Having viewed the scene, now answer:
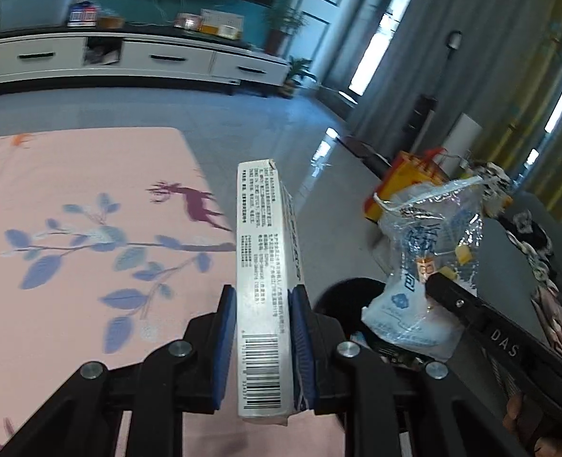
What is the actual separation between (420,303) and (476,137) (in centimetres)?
173.7

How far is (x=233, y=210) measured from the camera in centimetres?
106.2

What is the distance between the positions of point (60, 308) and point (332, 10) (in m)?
2.78

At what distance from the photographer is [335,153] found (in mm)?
1852

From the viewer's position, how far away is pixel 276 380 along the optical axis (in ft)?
0.33

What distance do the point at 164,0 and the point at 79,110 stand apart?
942mm

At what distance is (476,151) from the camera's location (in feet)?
5.05

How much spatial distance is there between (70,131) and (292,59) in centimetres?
225.7

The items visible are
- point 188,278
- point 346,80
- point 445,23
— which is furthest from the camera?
point 346,80

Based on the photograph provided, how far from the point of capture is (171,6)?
1.42 meters

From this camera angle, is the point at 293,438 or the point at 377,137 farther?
the point at 377,137

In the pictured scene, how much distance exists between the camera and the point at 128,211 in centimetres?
33.3

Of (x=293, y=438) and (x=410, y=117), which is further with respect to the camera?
(x=410, y=117)

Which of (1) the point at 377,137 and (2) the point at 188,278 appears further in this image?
(1) the point at 377,137

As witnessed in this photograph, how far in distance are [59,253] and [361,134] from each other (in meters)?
2.27

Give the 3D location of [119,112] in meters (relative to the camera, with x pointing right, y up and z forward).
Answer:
(-0.835, 0.602, 1.273)

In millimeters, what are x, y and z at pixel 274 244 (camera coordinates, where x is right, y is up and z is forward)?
(-3, -7, 123)

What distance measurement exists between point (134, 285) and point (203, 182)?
0.683 feet

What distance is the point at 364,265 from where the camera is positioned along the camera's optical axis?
1.13 metres

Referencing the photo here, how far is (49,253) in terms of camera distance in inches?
9.59

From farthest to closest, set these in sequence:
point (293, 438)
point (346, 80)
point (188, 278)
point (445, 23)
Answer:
1. point (346, 80)
2. point (445, 23)
3. point (188, 278)
4. point (293, 438)

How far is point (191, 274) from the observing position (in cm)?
31.0

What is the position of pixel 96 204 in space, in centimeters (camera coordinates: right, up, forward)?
(-23.2, 2.9, 31.7)
